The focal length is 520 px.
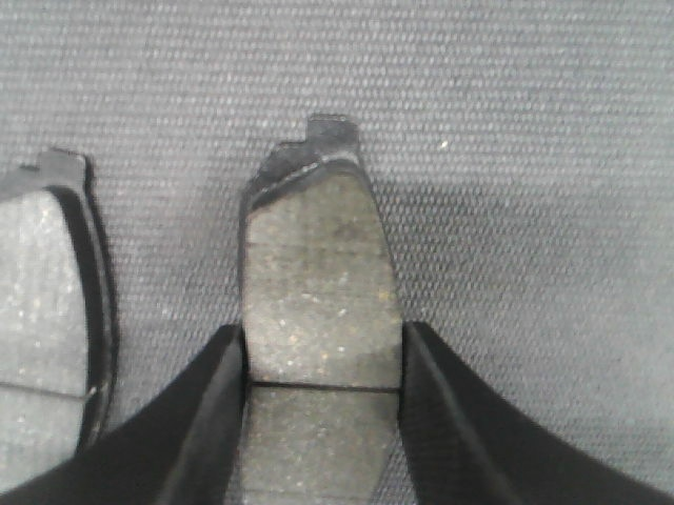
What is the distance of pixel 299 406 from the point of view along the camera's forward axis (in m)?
0.113

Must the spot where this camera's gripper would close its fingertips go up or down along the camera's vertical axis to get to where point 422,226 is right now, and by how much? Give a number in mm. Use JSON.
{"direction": "up", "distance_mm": 31}

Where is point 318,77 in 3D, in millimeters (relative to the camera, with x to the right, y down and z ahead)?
(-1, -38, 131)

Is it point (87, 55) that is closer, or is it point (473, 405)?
point (473, 405)

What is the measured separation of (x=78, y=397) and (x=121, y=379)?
0.047 feet

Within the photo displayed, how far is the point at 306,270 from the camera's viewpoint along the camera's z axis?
4.23 inches

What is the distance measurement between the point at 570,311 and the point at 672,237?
0.033 m

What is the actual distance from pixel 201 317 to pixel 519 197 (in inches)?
3.62

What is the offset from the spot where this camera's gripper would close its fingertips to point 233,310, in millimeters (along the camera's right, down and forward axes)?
(-25, -8, 23)

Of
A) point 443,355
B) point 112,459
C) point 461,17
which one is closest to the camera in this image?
point 112,459

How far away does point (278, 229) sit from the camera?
10.8cm

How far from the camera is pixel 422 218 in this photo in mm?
139

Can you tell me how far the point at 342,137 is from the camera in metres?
0.125

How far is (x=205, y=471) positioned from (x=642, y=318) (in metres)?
0.125

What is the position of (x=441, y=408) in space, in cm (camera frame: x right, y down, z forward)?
(2.0, 3.1, 8.9)

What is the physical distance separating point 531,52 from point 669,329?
0.087 metres

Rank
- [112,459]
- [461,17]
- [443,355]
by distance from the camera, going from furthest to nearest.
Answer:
[461,17]
[443,355]
[112,459]

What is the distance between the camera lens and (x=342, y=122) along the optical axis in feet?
0.420

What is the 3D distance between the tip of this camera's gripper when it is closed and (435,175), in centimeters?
5.5

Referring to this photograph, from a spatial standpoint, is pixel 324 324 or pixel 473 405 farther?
pixel 324 324

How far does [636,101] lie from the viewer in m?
0.133

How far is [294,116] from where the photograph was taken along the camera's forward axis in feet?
0.436

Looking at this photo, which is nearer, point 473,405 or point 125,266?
point 473,405

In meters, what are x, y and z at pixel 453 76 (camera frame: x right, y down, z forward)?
(0.033, -0.039, 0.132)

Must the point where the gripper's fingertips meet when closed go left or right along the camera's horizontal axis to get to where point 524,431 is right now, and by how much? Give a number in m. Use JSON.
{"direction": "right", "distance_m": 0.029}

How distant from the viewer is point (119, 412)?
0.151 metres

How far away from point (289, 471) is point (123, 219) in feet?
0.249
